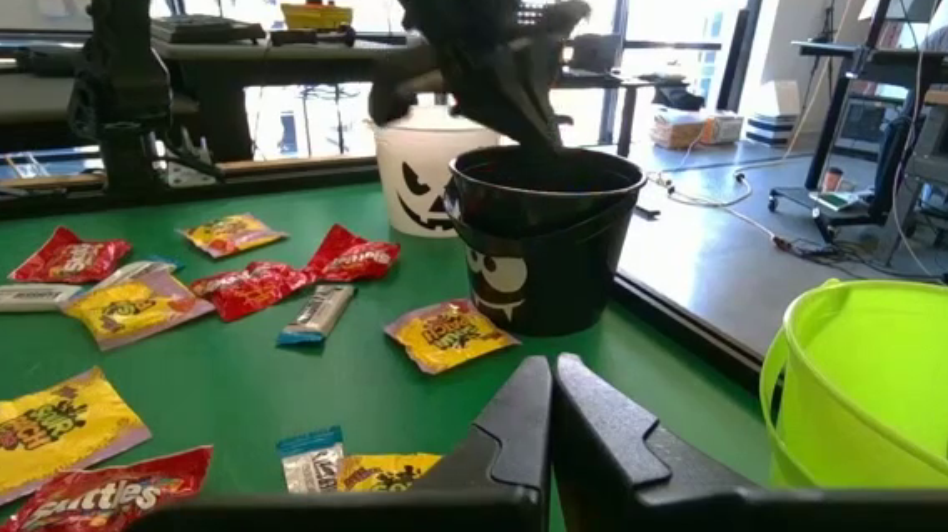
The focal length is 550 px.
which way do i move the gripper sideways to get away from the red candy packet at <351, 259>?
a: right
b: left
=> a: right
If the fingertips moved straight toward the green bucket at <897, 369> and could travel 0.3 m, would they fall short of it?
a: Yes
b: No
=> b: No
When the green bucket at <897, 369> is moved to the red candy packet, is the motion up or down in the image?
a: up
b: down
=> a: up
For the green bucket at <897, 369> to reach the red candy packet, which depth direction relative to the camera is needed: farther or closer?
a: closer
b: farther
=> b: farther
